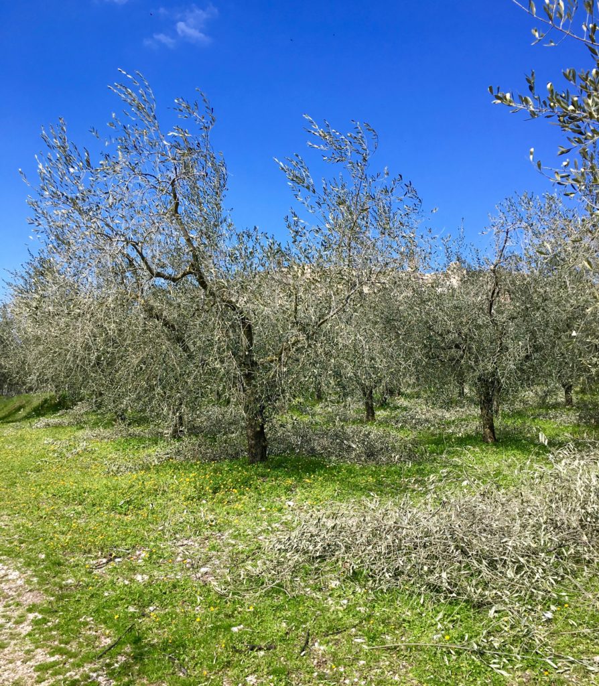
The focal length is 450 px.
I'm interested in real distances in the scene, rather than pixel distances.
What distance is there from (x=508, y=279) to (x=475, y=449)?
5957 mm

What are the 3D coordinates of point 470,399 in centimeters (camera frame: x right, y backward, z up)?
(643, -1692, -213)

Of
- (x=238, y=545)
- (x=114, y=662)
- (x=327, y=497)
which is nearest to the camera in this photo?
(x=114, y=662)

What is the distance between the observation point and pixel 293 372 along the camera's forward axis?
41.0 ft

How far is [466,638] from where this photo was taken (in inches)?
217

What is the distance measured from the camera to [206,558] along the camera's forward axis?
790cm

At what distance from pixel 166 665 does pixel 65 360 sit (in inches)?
466

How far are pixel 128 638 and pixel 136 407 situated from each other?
10292 mm

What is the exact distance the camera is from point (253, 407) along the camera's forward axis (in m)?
13.0

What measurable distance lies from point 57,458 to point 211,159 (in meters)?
11.5

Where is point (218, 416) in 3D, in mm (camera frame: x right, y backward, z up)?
(-3035, -16797, -2735)

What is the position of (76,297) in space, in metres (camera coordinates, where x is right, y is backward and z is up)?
(-5.62, -11.38, 1.16)

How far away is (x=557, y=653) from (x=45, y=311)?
13.8 metres

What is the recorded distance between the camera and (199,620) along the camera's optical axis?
6109 mm

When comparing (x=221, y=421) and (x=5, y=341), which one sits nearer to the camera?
(x=221, y=421)

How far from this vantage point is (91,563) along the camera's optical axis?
7871 mm

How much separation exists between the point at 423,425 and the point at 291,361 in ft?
30.1

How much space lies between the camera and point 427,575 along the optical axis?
6680 mm

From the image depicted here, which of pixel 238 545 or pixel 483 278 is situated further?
pixel 483 278

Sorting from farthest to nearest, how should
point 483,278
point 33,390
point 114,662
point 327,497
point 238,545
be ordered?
point 33,390 > point 483,278 > point 327,497 > point 238,545 > point 114,662

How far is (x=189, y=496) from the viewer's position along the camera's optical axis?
10953 mm

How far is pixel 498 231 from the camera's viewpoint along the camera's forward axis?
15055 millimetres

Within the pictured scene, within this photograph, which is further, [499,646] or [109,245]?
[109,245]
